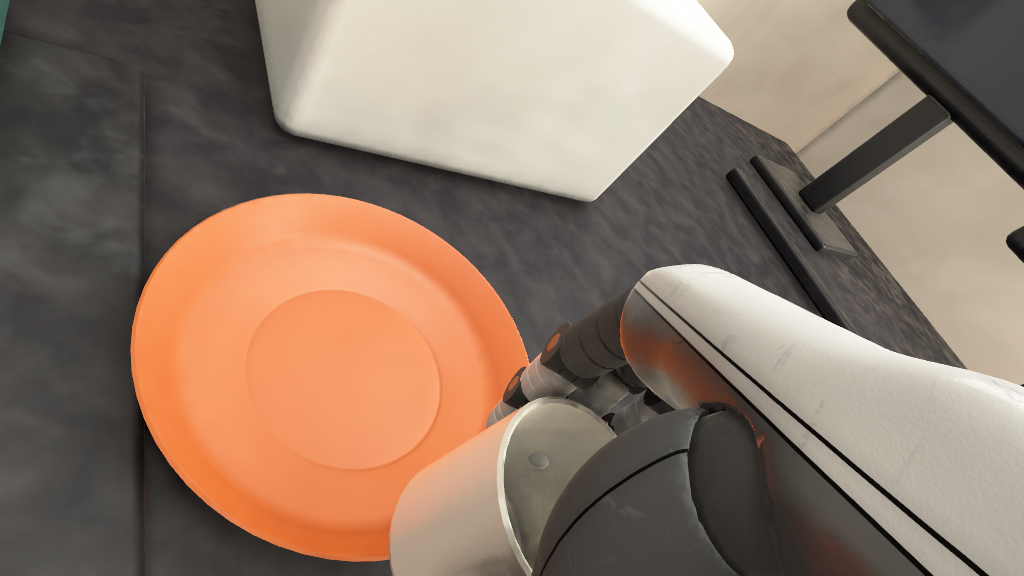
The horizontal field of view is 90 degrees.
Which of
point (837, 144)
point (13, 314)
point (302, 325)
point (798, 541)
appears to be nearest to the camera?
point (798, 541)

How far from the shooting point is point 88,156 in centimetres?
36.1

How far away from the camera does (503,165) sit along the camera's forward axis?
24.96 inches

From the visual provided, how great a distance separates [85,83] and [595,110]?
47.6 centimetres

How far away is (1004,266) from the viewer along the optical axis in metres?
2.455

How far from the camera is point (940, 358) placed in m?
1.482

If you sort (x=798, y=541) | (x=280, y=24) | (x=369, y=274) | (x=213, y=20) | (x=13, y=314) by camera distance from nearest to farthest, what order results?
(x=798, y=541) < (x=13, y=314) < (x=369, y=274) < (x=280, y=24) < (x=213, y=20)

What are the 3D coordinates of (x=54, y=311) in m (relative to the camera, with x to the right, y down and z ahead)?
(-0.263, 0.014, 0.297)

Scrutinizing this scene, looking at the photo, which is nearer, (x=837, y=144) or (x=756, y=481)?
(x=756, y=481)

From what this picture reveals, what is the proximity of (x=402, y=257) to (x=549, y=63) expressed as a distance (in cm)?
25.0

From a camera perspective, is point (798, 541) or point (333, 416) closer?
point (798, 541)

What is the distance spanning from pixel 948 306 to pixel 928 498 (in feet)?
10.920

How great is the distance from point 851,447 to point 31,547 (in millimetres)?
331

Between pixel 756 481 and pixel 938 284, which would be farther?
pixel 938 284

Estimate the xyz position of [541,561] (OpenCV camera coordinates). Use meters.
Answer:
(0.007, 0.061, 0.116)

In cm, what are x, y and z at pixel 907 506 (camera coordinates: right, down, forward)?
(5.2, 2.9, 6.8)

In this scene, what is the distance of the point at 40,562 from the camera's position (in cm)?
23.8

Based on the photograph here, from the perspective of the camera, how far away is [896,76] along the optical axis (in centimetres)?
282.4

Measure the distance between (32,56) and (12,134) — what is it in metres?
0.084

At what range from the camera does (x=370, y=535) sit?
1.033 ft

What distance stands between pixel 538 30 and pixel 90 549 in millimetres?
496

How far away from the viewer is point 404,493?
0.785ft

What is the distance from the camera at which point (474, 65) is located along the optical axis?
498 mm
